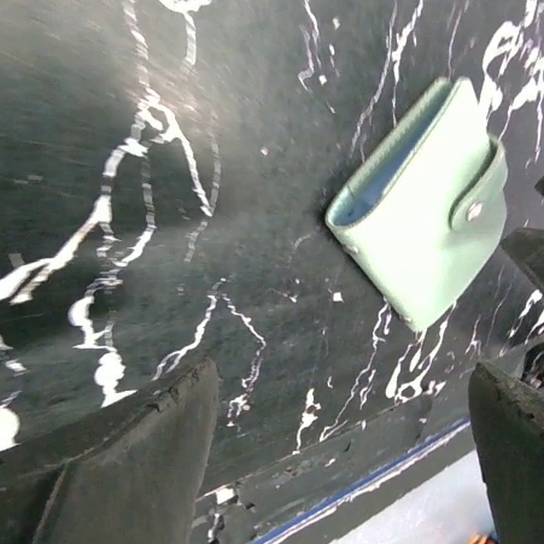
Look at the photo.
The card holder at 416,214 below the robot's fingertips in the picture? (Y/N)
N.
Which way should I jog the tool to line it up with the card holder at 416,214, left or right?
Right, as far as I can tell.
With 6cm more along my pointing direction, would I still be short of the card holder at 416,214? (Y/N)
Y.
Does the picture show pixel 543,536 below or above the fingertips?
Pixel 543,536 appears below the fingertips in the picture.
